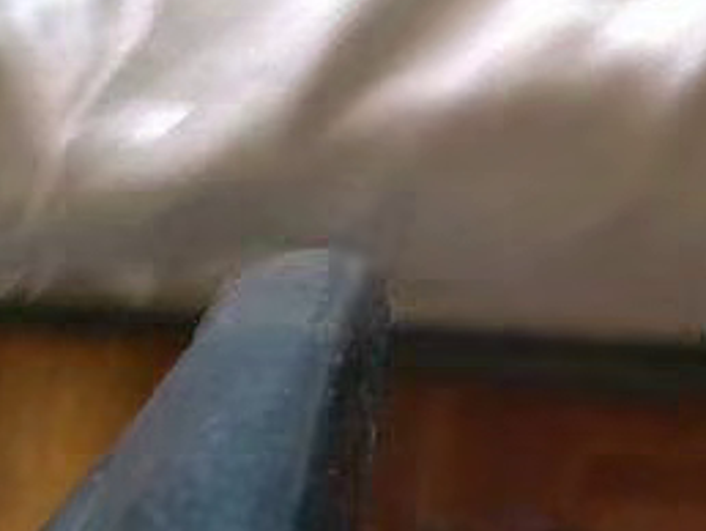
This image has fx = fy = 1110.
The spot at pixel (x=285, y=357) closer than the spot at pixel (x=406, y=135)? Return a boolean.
true

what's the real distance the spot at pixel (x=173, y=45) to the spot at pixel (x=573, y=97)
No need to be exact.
0.11 m

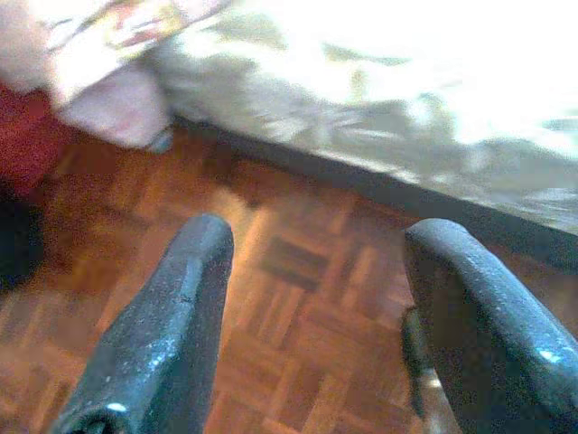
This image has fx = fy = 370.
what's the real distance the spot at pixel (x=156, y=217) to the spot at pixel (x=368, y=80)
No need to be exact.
0.60 m

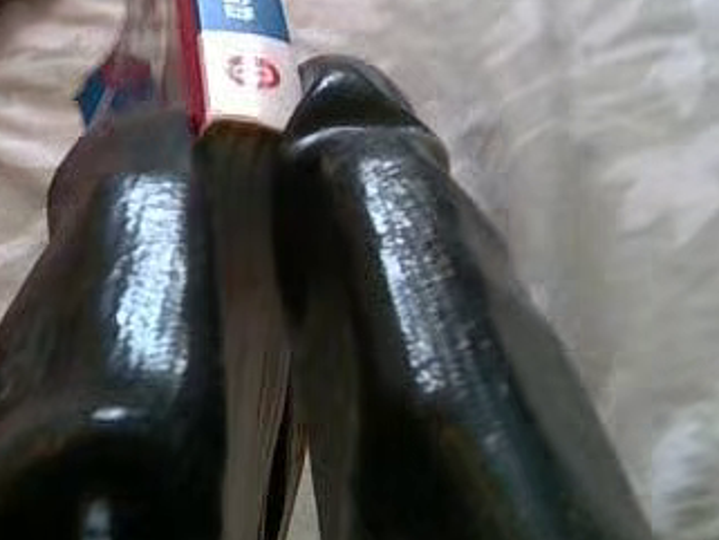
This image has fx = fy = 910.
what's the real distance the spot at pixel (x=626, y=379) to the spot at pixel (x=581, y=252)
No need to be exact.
0.04 m

